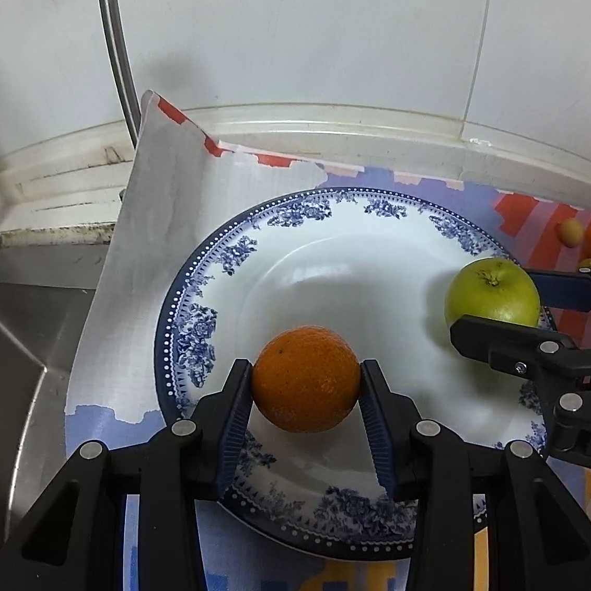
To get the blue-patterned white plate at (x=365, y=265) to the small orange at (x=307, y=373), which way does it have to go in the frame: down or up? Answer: down
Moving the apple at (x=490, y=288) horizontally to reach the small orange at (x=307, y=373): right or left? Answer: left
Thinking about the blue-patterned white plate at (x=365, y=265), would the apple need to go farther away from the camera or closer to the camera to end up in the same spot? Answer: farther
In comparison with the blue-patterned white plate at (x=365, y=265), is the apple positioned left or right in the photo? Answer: right
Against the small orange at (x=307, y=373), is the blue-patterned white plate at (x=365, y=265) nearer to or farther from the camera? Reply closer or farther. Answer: farther
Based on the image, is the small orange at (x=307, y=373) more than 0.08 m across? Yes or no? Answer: No
